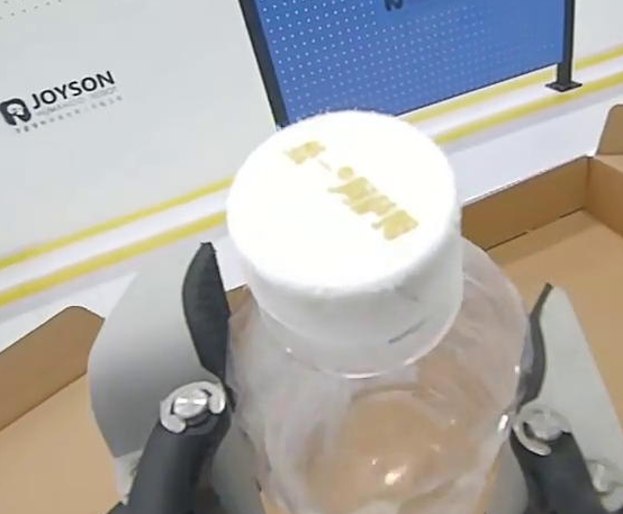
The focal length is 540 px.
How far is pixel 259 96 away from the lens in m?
2.350

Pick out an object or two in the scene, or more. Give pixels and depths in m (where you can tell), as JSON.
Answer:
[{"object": "clear bottle", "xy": [386, 462]}, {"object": "white cap", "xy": [341, 214], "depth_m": 0.080}]

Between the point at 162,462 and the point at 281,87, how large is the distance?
238.3 cm

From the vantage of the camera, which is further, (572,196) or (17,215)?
(17,215)

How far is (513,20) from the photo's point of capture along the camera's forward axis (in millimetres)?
2567

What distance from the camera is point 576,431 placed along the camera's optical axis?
0.087 meters

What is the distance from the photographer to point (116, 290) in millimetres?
2160

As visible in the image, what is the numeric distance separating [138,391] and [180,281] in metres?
0.024

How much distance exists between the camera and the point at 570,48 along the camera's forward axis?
8.937ft

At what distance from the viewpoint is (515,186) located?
1.718ft

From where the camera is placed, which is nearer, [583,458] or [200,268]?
[583,458]

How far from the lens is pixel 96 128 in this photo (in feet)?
7.317

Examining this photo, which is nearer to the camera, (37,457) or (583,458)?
(583,458)

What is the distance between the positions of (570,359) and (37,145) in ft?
7.869

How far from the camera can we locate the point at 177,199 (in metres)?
2.504

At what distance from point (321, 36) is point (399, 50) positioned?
0.380 meters

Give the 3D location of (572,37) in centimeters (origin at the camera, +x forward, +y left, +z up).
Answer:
(270.6, -135.4, 115.2)

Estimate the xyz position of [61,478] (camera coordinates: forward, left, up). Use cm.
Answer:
(39.4, 17.8, -15.8)
